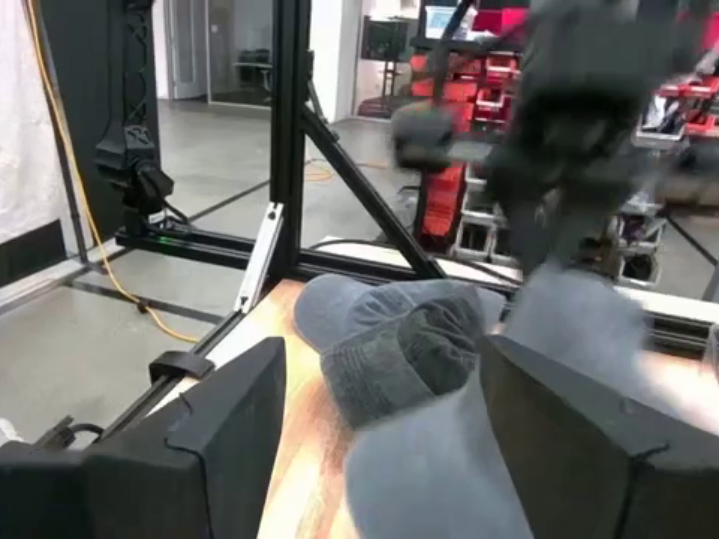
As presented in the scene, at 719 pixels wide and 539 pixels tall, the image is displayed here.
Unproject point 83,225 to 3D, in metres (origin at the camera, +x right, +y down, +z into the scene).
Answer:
(-1.487, -0.237, 2.502)

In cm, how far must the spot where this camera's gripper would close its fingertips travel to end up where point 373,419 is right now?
29.6

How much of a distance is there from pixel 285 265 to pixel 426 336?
0.30 metres

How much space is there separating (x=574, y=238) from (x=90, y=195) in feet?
9.00

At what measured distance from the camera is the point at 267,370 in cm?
8.5

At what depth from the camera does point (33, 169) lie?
2.19m

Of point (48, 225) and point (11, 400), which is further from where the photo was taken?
point (48, 225)

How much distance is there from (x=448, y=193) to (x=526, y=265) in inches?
96.85

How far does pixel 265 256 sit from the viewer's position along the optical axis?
626 millimetres

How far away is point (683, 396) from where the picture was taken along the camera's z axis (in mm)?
507

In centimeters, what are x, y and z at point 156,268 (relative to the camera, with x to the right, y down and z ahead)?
(-117.6, -0.4, 272.4)

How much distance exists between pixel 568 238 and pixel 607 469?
20.5 cm

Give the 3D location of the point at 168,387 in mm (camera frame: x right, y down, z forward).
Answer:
(-183, 113, 450)

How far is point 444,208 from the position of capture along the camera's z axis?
2675mm

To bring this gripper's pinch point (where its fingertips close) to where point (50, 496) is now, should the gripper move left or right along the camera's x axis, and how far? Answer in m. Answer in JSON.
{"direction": "left", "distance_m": 0.027}

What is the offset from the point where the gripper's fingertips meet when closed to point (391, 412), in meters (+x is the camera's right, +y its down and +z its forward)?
(0.021, 0.096, 0.280)

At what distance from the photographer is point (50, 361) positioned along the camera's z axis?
1878mm

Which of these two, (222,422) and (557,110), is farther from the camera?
(557,110)

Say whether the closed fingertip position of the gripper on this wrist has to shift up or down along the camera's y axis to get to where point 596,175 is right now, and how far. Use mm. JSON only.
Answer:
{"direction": "up", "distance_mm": 65}

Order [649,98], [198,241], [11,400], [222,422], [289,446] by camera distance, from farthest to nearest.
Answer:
[11,400] → [198,241] → [289,446] → [649,98] → [222,422]

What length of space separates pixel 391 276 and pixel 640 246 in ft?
5.97

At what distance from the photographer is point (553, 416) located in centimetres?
7.6

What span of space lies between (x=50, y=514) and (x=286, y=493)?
0.35 meters

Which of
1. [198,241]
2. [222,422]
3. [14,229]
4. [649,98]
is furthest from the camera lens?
[14,229]

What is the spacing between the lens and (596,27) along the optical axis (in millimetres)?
211

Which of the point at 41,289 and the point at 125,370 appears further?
the point at 41,289

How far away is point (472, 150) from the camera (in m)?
0.27
